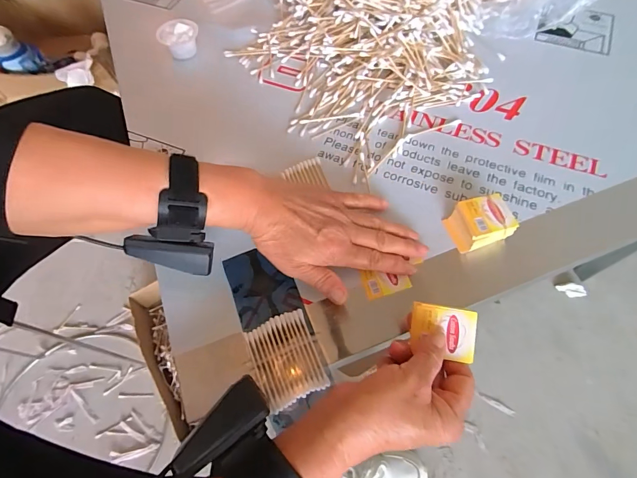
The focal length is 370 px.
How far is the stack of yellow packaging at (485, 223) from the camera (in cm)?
36.0
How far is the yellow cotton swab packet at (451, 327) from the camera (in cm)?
30.1
